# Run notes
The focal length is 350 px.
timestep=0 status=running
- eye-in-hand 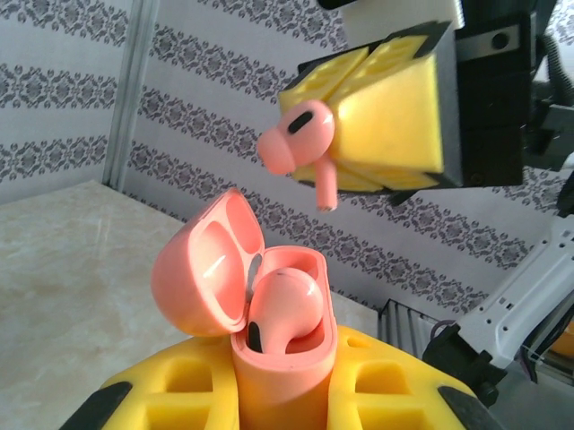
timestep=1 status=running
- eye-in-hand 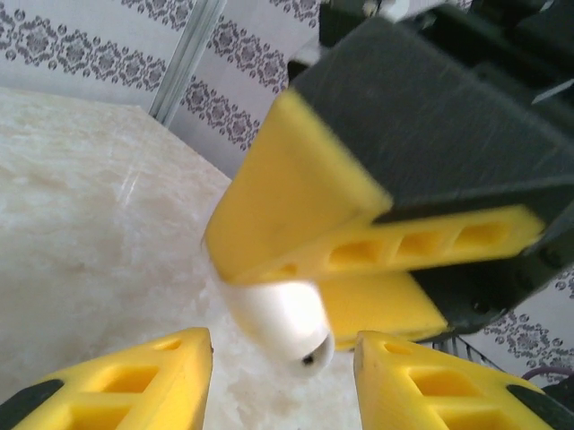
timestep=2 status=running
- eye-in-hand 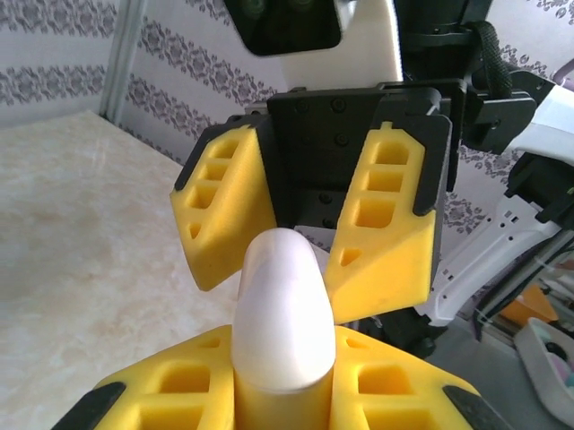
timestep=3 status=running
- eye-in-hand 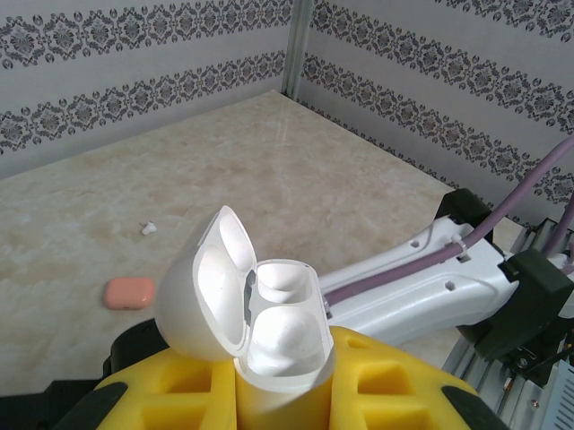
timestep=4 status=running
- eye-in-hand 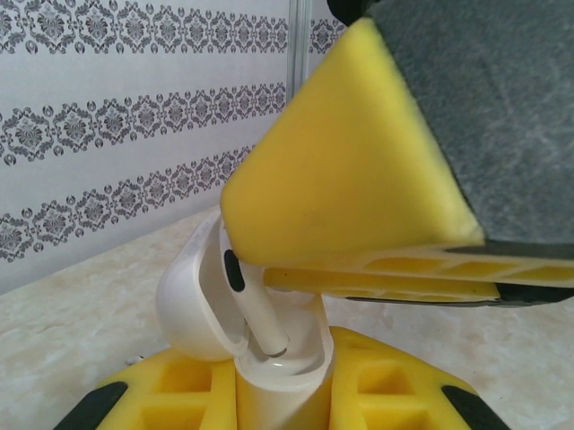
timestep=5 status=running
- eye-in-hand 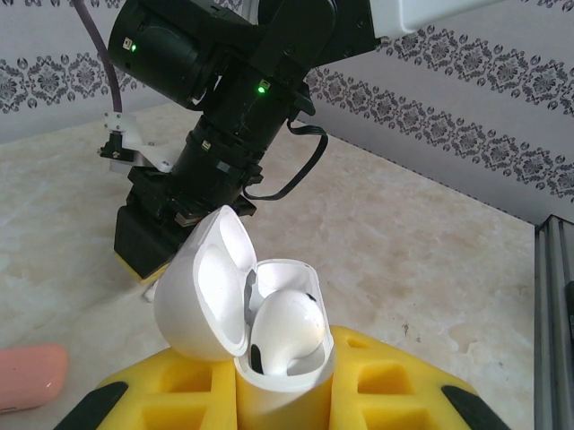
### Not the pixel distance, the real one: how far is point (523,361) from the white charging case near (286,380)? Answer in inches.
About 16.2 inches.

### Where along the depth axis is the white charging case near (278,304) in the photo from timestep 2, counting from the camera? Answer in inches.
About 2.7 inches.

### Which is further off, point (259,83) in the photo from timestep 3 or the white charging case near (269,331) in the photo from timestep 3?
Point (259,83) in the photo from timestep 3.

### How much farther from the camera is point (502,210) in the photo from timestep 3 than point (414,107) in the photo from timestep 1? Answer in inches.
6.0 inches.

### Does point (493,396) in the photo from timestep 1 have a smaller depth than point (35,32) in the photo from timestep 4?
Yes.

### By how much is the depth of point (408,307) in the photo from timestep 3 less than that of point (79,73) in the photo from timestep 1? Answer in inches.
15.2 inches.

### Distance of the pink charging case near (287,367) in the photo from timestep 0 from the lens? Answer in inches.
About 2.5 inches.

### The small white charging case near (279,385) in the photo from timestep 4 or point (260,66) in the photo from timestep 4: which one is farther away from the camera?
Point (260,66) in the photo from timestep 4.

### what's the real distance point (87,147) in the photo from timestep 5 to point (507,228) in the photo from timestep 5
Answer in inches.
About 26.9 inches.

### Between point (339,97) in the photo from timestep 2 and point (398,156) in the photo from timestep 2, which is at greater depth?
Point (339,97) in the photo from timestep 2.

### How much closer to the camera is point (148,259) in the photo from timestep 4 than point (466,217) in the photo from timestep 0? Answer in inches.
5.2 inches.

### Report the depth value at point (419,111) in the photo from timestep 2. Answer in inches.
About 4.7 inches.

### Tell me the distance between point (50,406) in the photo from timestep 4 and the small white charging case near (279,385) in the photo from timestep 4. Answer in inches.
About 15.2 inches.

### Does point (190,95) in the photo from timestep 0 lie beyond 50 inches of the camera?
No.

